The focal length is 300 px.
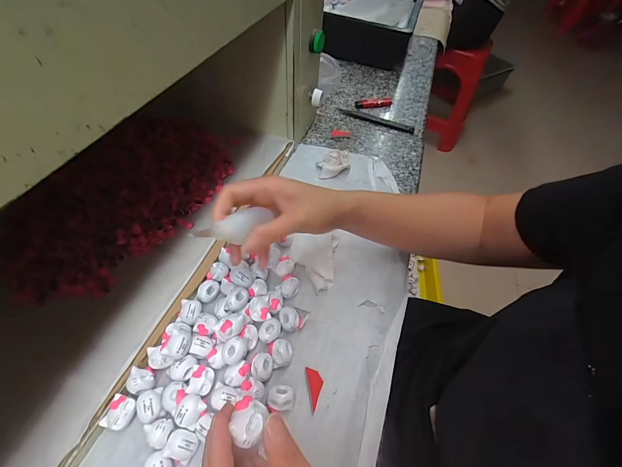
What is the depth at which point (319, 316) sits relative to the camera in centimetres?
33.1

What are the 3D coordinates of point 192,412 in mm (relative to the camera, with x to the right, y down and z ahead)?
(-101, 152, 253)

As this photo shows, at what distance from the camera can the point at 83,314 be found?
0.305m

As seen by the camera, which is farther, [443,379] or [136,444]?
[443,379]

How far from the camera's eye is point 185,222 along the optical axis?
38.0cm

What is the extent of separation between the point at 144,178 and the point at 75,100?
0.286 m

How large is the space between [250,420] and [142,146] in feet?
1.369

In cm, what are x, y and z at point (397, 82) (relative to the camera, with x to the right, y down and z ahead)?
(22.0, -38.5, 75.8)

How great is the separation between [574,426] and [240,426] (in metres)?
0.205

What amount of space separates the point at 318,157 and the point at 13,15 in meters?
0.409

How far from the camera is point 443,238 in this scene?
34.1cm

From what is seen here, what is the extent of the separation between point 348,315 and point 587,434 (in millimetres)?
202

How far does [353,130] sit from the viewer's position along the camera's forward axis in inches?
22.51

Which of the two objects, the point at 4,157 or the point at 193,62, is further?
the point at 193,62

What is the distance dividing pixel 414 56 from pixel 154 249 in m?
0.922

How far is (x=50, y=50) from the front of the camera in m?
0.133

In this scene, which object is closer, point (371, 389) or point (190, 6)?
point (190, 6)

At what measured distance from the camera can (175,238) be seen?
0.368 meters

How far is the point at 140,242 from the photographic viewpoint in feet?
1.159

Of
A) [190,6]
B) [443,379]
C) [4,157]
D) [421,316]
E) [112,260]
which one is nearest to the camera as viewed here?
[4,157]

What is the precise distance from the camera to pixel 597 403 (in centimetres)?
18.2

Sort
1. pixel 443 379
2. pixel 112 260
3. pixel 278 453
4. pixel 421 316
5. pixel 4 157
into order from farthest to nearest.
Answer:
pixel 421 316
pixel 112 260
pixel 443 379
pixel 278 453
pixel 4 157

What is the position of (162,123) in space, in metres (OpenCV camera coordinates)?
(-0.238, -0.176, 0.475)
